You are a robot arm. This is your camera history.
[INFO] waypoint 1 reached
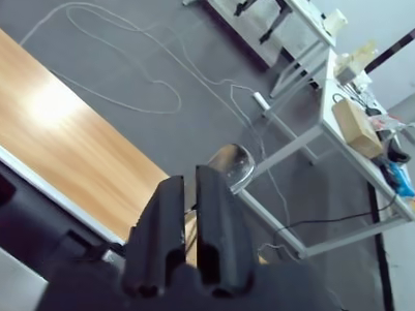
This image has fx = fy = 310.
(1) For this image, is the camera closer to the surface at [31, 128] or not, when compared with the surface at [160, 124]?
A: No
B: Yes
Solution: B: Yes
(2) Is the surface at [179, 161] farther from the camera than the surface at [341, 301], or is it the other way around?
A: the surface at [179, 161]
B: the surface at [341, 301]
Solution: B: the surface at [341, 301]
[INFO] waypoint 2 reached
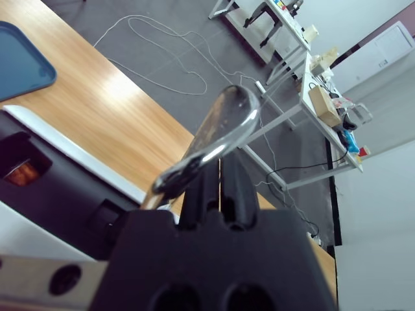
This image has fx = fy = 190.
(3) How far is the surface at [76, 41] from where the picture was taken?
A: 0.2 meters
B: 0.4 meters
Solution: B: 0.4 meters
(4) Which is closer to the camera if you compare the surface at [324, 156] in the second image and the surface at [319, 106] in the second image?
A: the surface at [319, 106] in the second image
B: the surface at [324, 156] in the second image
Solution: A: the surface at [319, 106] in the second image
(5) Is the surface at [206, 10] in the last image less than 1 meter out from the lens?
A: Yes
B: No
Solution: B: No
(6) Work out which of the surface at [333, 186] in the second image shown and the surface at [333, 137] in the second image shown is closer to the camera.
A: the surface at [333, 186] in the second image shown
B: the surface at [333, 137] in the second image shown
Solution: B: the surface at [333, 137] in the second image shown
